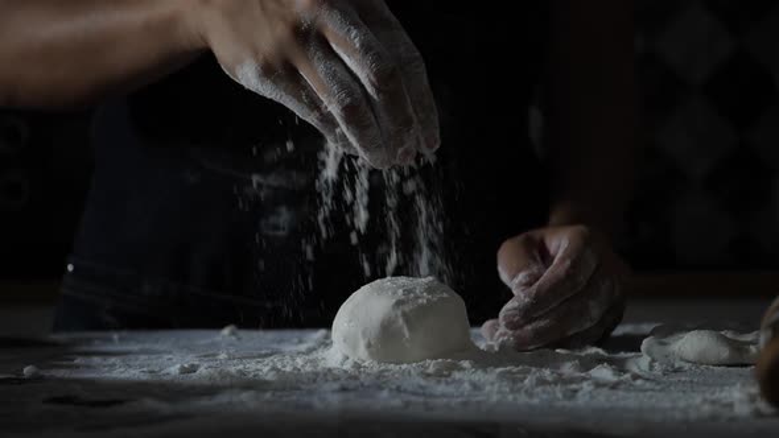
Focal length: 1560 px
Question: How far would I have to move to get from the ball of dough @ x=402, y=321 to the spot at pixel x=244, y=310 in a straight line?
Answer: 0.35 m.

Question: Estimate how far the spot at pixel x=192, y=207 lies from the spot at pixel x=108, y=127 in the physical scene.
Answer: 0.15 m.

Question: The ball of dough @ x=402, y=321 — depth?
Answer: 1.19 m.

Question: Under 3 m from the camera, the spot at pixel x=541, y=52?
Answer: Yes.

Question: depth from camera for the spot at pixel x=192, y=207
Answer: 1.51 m.

